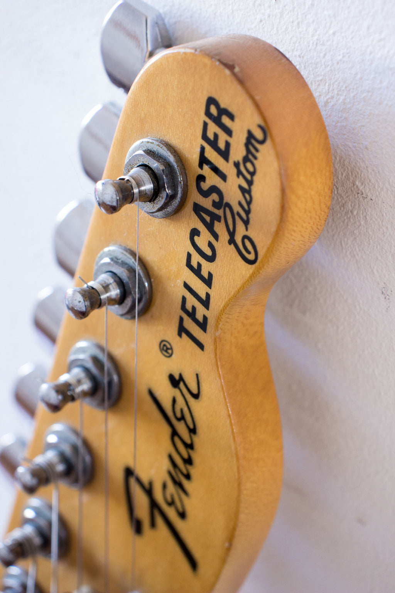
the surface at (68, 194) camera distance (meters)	0.26
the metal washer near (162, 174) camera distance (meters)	0.18
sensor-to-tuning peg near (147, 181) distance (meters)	0.18
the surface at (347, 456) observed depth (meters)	0.22
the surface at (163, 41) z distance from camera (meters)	0.20
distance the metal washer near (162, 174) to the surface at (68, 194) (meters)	0.09
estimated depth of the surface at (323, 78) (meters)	0.18
